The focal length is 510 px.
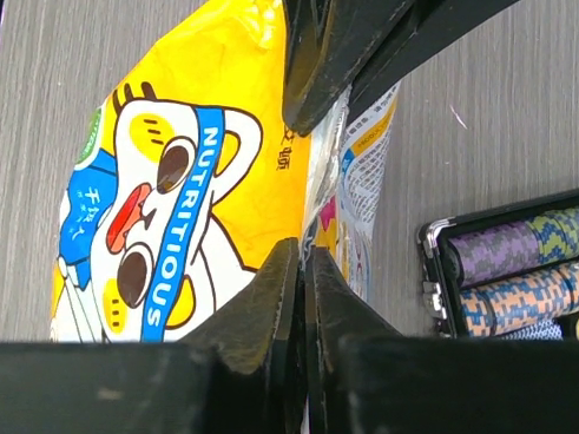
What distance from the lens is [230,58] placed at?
196mm

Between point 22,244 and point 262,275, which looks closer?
point 262,275

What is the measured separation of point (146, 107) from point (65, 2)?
240 millimetres

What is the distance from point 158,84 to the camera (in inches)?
8.41

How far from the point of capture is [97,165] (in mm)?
238

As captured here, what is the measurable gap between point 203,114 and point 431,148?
0.278 meters

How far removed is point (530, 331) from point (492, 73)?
0.225m

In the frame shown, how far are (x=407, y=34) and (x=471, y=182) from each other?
352 mm

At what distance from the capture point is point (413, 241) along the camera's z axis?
1.395 feet

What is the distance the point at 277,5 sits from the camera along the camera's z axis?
7.32 inches

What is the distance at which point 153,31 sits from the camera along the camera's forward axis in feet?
1.318

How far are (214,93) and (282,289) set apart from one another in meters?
0.118

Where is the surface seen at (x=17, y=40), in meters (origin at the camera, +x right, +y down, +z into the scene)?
(-0.206, -0.134, 0.386)

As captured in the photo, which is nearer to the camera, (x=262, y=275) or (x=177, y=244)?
(x=262, y=275)

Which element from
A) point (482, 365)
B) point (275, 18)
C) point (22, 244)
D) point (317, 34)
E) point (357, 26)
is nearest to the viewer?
point (482, 365)

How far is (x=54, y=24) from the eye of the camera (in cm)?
39.1

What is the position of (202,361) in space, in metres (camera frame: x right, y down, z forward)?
(-0.006, 0.010, 0.037)

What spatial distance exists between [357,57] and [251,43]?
3.33 inches

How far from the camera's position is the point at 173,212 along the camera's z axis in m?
0.205

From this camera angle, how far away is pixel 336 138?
0.145 m

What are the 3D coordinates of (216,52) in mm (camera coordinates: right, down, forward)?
(-29, -65, 200)

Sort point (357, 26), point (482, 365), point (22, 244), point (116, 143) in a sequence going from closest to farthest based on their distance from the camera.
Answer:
point (482, 365)
point (357, 26)
point (116, 143)
point (22, 244)

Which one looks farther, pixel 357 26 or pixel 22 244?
pixel 22 244
